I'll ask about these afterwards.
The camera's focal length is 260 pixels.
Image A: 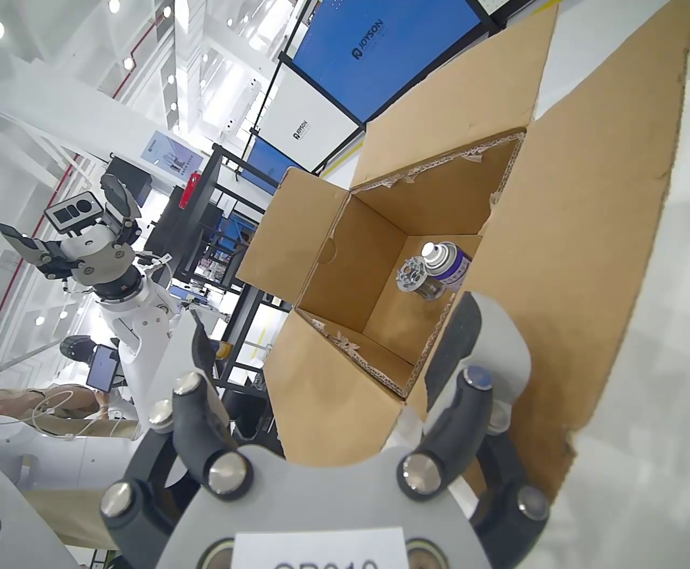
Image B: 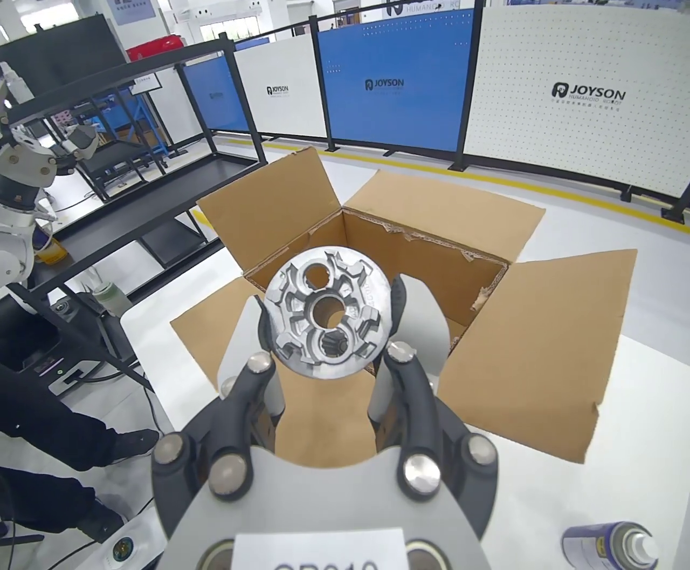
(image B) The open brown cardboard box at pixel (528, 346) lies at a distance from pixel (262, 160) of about 94.2 cm.
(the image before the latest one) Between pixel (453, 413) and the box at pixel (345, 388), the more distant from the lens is the box at pixel (345, 388).
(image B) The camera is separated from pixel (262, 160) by 89.7 cm.
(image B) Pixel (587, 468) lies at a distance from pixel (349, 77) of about 299.9 cm.
